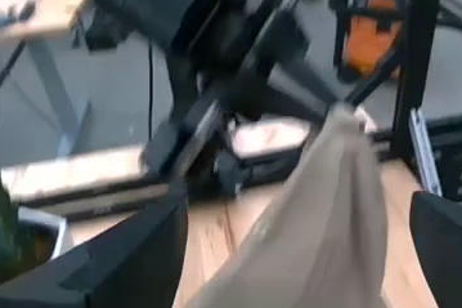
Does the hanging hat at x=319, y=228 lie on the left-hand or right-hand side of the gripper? Hmm, right.
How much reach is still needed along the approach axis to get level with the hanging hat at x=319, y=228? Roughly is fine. Something like 9 centimeters.
